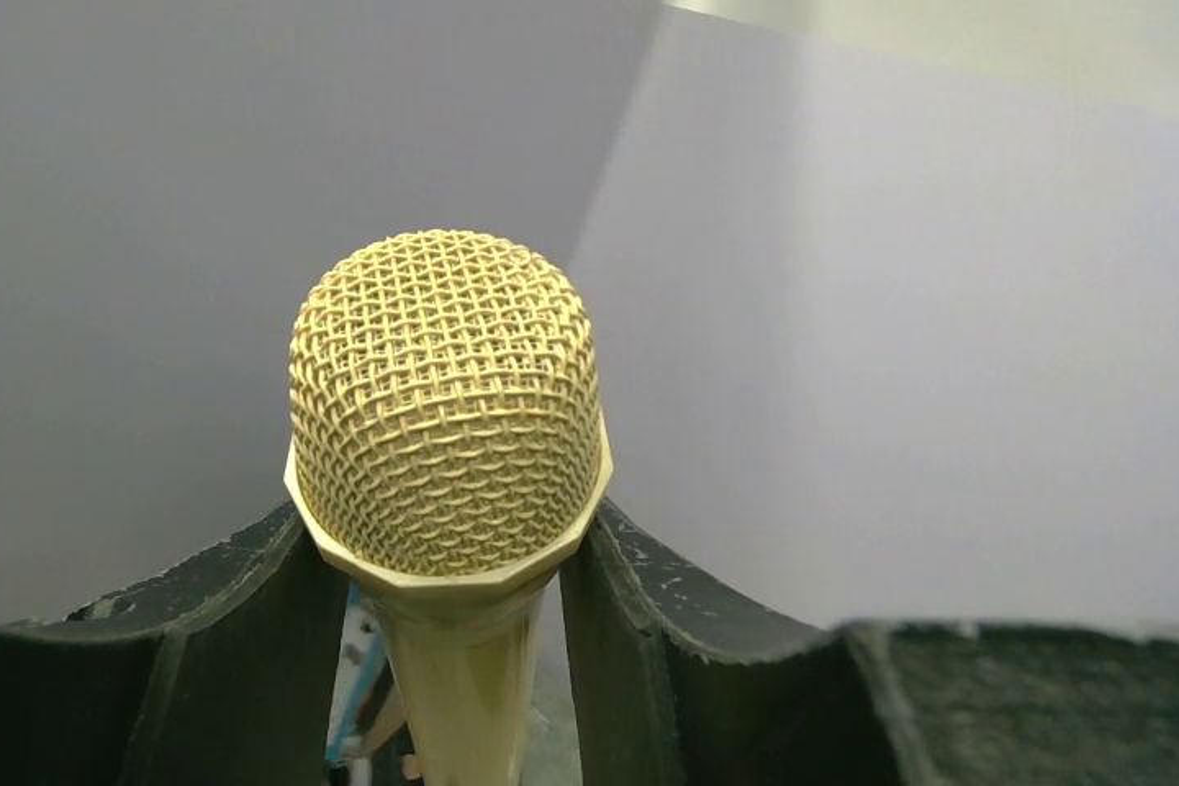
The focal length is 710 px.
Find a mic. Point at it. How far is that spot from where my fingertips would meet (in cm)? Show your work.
Where the fingertips would meet: pixel (460, 480), depth ≈ 14.9 cm
Mic: pixel (449, 457), depth ≈ 10.0 cm
Ahead = object depth - fingertip depth = 10.0 - 14.9 = -4.9 cm
Right of the fingertips ≈ 0.0 cm
Down from the fingertips ≈ -0.9 cm
Straight-line distance = √(ahead² + right² + down²) = √((-4.9)² + 0.0² + (-0.9)²) = 5.0 cm
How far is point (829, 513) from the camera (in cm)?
76.2
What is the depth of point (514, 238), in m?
0.898
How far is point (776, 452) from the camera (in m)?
0.801
